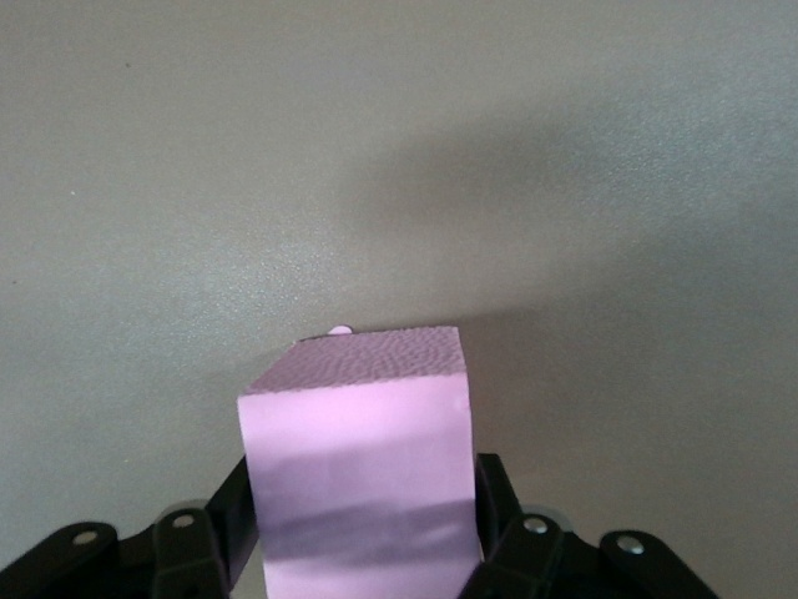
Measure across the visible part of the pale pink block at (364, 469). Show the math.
True span ≈ 5.8 cm
Endpoints: (250, 479), (472, 460)
Apparent span = √((472 − 250)² + (479 − 460)²) = 223 px
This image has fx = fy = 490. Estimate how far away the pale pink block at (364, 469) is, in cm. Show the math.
Distance from the camera = focal length × true span / apparent span = 490 × 5.8 / 223 = 12.7 cm
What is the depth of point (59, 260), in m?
0.184
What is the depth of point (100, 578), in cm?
10.0
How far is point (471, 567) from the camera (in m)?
0.126
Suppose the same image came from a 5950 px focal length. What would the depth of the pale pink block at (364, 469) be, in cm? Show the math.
Distance from the camera = focal length × true span / apparent span = 5950 × 5.8 / 223 = 154.8 cm
